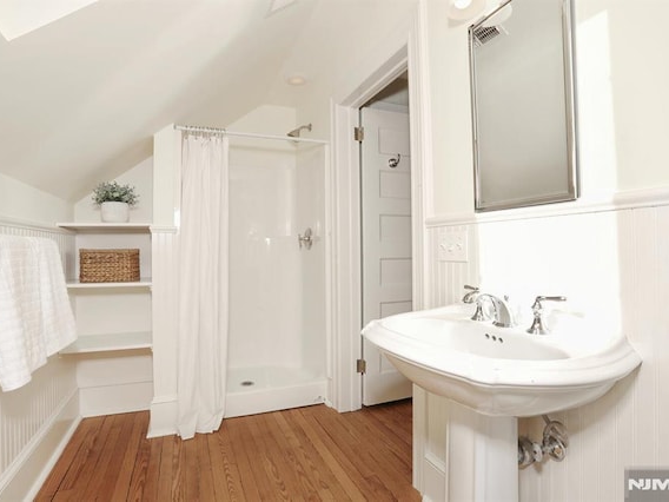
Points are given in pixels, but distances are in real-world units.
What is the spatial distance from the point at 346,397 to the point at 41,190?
82.0 inches

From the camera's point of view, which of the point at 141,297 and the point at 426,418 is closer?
the point at 426,418

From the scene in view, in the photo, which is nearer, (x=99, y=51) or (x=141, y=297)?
(x=99, y=51)

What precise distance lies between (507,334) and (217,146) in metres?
1.86

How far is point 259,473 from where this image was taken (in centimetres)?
167

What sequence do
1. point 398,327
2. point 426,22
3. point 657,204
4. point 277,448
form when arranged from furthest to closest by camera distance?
point 277,448
point 426,22
point 398,327
point 657,204

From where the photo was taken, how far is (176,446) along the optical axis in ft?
6.21

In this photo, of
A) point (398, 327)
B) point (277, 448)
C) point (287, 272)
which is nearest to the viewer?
point (398, 327)

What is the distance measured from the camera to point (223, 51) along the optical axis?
1740 millimetres

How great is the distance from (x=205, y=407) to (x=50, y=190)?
1.45 m

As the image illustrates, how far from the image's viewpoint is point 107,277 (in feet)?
6.74

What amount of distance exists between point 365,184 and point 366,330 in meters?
1.52

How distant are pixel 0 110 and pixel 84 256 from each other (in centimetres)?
113

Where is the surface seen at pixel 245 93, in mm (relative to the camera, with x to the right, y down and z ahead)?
(-622, -1093, 2484)

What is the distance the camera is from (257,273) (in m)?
2.90

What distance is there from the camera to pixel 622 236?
899mm

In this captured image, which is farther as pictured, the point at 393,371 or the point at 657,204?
the point at 393,371

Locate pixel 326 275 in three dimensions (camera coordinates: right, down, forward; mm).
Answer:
(-57, 168, 2488)

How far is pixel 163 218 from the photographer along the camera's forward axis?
2.04 metres

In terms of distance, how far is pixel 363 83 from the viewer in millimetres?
2017

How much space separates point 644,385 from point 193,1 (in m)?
1.80

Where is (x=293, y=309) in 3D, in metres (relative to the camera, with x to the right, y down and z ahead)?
(-0.34, 0.49, 3.00)

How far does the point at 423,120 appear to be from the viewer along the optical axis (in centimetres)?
153
